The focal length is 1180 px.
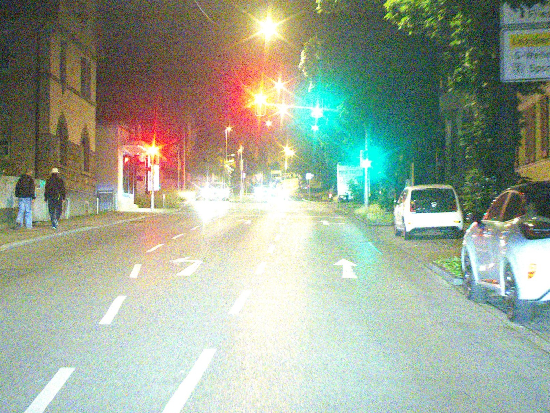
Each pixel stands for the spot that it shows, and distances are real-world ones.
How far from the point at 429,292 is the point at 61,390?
9.16 metres

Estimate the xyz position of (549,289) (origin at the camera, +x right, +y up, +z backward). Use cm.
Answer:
(285, -86, -1228)

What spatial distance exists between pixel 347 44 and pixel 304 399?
1553 inches

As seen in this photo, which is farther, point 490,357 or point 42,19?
point 42,19

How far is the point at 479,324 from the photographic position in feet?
43.1

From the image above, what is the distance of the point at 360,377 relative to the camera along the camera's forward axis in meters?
9.48

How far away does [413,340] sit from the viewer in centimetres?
1177

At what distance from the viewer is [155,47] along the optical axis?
2538 inches

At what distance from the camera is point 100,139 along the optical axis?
48.6m

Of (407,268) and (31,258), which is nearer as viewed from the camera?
(407,268)

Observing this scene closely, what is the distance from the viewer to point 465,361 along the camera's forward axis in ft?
33.7

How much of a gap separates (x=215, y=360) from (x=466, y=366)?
85.0 inches

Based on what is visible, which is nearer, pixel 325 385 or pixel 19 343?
pixel 325 385

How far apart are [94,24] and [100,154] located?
535 centimetres

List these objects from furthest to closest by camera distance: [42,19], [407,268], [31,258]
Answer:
[42,19]
[31,258]
[407,268]

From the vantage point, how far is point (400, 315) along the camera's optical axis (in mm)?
14069

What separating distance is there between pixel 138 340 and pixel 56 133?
30431mm

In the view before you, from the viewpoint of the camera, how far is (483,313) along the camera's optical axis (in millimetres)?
14352

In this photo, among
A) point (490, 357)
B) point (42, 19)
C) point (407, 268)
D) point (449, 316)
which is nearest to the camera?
point (490, 357)

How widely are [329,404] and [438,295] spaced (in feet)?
27.3

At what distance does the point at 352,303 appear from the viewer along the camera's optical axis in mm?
15317

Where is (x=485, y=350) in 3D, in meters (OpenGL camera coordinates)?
(1.94, -1.32, -10.87)

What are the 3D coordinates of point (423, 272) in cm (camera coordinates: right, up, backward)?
(261, -114, -2072)
